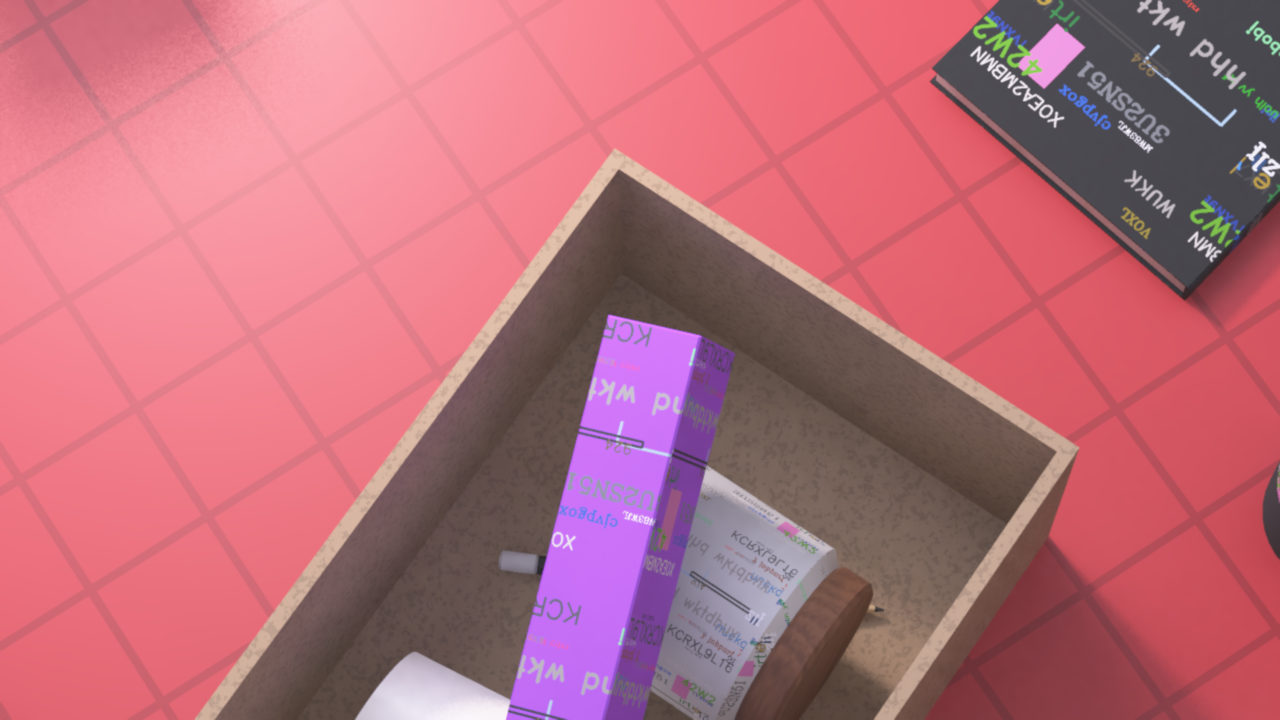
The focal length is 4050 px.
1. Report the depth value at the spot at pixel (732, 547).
4.8 ft
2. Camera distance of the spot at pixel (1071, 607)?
5.1 ft
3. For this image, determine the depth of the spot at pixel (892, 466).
5.1 ft
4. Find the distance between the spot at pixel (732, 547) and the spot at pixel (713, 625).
0.1 ft
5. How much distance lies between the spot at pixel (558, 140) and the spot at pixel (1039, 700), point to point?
1.0 ft
